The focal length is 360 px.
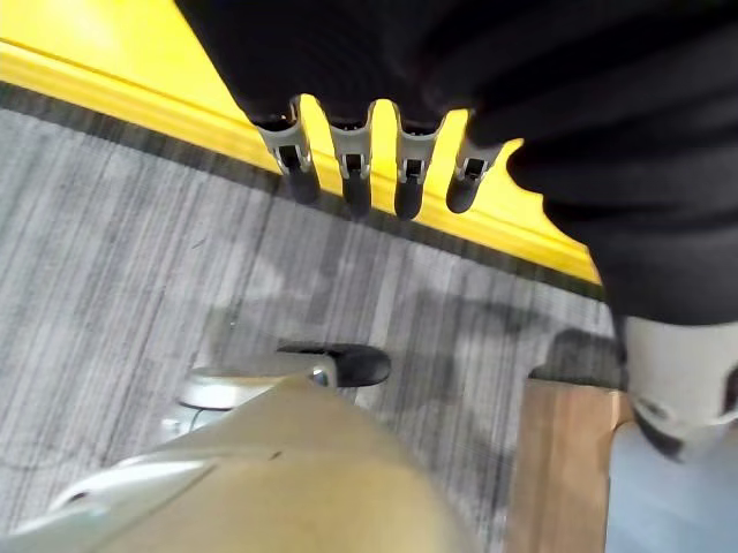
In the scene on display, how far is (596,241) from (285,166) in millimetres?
104

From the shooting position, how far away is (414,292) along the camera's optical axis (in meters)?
0.638

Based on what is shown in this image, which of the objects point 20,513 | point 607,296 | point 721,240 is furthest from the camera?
point 20,513

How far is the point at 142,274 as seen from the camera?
56.2cm

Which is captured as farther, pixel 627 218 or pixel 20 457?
pixel 20 457

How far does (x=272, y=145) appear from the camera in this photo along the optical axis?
0.115 m

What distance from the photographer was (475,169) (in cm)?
13.8

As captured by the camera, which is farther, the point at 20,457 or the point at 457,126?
the point at 20,457

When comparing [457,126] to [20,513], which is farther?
[20,513]

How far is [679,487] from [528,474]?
0.805 feet

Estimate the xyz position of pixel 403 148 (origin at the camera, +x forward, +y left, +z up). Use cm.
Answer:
(12.6, -0.9, 5.3)

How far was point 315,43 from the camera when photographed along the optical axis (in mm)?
60

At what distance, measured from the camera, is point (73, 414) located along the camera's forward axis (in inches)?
20.69

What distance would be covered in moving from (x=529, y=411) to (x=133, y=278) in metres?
0.704

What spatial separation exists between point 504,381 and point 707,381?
1.942ft

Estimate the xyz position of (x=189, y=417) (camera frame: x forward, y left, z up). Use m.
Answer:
(0.254, 0.133, -0.086)

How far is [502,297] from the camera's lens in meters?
0.669

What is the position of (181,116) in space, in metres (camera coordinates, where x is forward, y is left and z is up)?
(0.320, 0.174, 0.161)

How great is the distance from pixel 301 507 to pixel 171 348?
1.784ft

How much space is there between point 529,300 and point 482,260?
0.117 m

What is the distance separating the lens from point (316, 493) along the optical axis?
4.43 inches

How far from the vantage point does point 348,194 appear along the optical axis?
0.162 metres

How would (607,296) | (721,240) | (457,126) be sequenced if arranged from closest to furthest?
(721,240)
(607,296)
(457,126)
